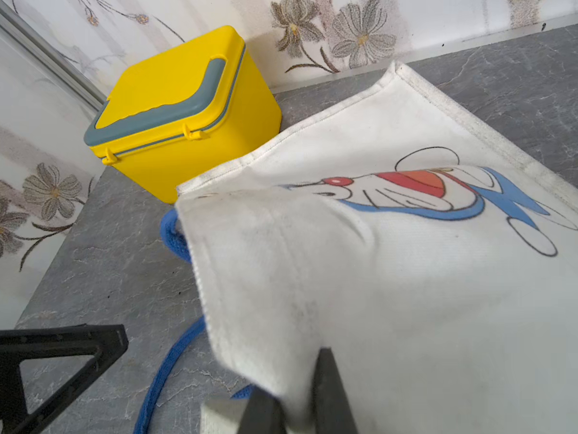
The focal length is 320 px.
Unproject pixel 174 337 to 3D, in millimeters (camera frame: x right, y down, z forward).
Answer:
(-141, 136, 418)

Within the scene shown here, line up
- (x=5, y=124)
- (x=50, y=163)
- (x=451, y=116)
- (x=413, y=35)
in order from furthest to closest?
1. (x=50, y=163)
2. (x=5, y=124)
3. (x=413, y=35)
4. (x=451, y=116)

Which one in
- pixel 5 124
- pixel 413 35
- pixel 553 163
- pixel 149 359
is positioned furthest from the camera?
pixel 5 124

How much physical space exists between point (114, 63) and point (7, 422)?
0.641 meters

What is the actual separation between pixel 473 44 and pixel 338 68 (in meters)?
0.206

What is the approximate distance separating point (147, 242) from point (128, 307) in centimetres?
9.8

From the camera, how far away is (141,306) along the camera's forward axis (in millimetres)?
467

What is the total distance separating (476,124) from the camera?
0.351 metres

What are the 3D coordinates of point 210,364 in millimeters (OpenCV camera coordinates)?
(-86, 150, 377)

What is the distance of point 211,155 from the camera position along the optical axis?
1.326 ft

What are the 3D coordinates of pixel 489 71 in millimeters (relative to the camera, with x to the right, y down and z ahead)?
(250, -169, 389)

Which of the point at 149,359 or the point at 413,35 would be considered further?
the point at 413,35

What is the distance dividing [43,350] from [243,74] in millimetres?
334

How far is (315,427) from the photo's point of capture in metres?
0.078

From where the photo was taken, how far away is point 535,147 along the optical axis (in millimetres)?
324

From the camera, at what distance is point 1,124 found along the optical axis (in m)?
0.612

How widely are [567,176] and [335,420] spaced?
346mm

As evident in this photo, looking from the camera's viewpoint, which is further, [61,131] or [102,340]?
[61,131]

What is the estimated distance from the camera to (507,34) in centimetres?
41.9

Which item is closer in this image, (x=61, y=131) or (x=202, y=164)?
(x=202, y=164)

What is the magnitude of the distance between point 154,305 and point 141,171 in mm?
173

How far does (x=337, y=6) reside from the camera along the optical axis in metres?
0.459

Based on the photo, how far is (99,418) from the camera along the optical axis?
41.4cm
